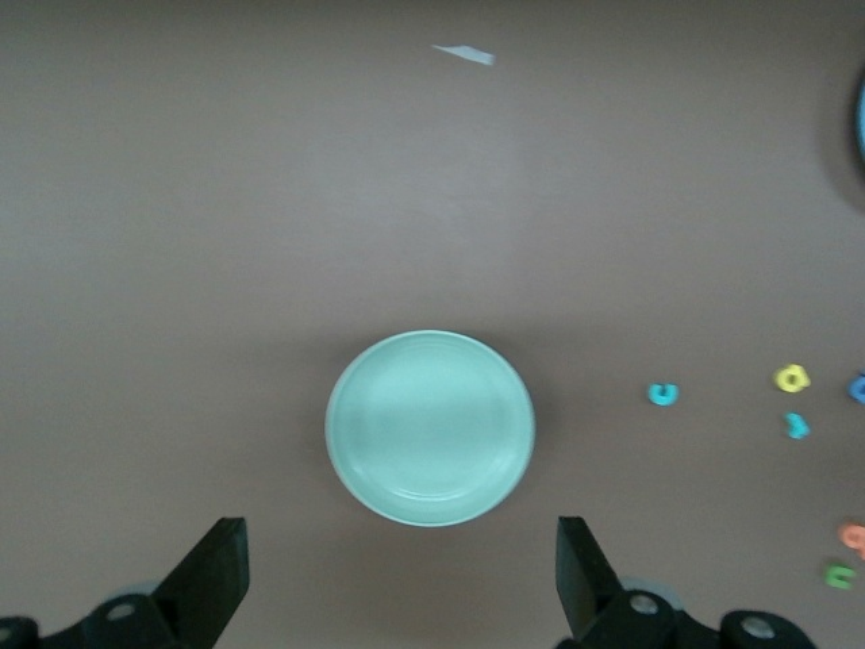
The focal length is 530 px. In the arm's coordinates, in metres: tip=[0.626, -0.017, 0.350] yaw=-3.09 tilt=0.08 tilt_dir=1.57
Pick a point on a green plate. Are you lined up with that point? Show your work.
Green plate: pixel (430, 418)
Going straight down, the gripper lands at: (427, 335)
Error right in the picture ≈ 0.001 m
Error up in the picture ≈ -0.086 m
Picture right, in the arm's axes = (cos(yaw), sin(yaw)) = (cos(-3.09), sin(-3.09)) = (-0.999, -0.052)
Picture up, in the arm's axes = (-sin(yaw), cos(yaw)) = (0.052, -0.999)
Move = error right × picture right + error up × picture up = 0.001 × (-0.999, -0.052) + (-0.086) × (0.052, -0.999) = (-0.005, 0.086) m
Goal = tip + move = (0.626, -0.017) + (-0.005, 0.086) = (0.621, 0.069) m
Length of the move = √((-0.005)² + 0.086²) = 0.086 m
Lined up (within 0.02 m)? 0.086 ≥ 0.02, so no
